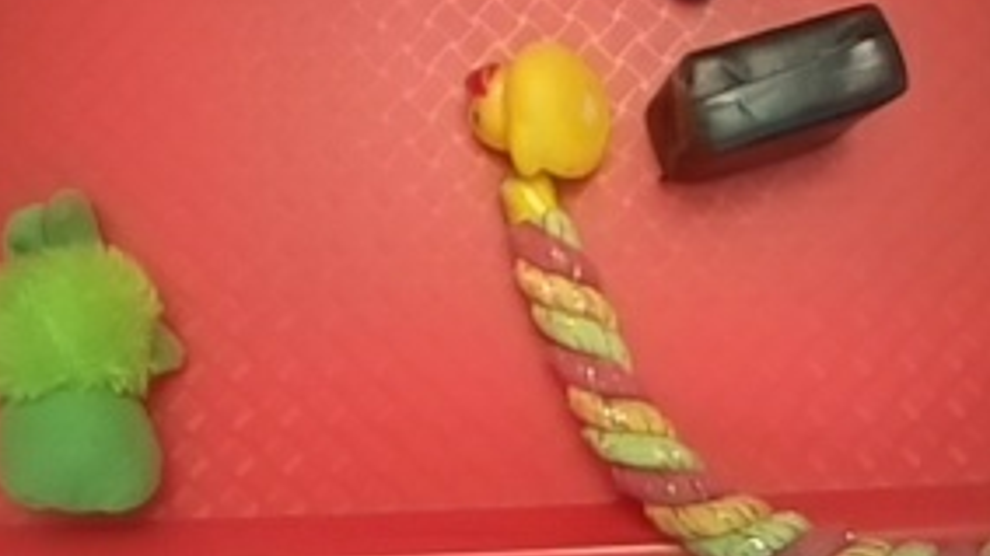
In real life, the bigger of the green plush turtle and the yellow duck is the green plush turtle.
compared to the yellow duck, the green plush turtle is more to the left in this shot.
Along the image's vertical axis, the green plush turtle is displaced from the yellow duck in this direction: down.
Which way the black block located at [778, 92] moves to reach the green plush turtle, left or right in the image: left.
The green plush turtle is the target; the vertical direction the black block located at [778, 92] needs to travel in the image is down.
